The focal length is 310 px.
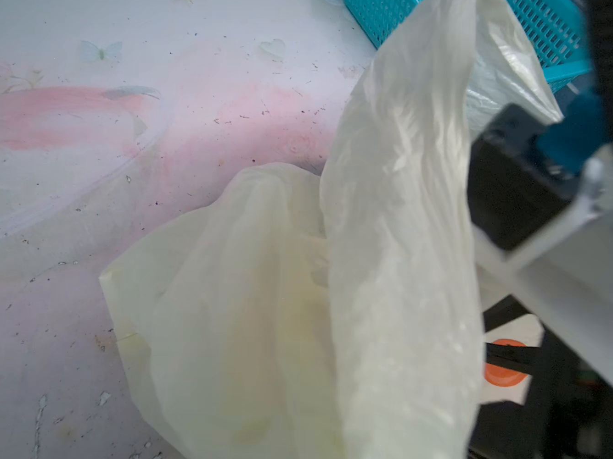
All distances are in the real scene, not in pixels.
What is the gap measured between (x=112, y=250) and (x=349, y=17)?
44.5 cm

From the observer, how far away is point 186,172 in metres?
0.33

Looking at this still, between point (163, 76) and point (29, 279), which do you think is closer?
point (29, 279)

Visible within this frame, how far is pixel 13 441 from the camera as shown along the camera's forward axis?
222 mm

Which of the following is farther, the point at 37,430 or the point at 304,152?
the point at 304,152

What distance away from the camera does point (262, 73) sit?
0.41m

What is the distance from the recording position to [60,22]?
0.40 m

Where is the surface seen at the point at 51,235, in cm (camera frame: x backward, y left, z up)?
(-28.9, 20.8, -0.6)

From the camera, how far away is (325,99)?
0.41 metres

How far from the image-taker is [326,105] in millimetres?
401

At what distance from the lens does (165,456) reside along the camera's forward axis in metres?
0.22

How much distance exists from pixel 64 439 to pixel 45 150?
23.4 cm

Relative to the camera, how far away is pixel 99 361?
0.25m

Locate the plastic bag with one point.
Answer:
[395,246]

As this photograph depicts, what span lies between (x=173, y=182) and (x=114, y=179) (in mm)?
49

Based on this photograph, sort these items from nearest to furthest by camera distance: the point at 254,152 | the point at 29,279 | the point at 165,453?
the point at 165,453
the point at 29,279
the point at 254,152

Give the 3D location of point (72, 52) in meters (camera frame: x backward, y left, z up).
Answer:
(-0.383, 0.243, 0.174)

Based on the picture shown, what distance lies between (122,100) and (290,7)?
271 millimetres
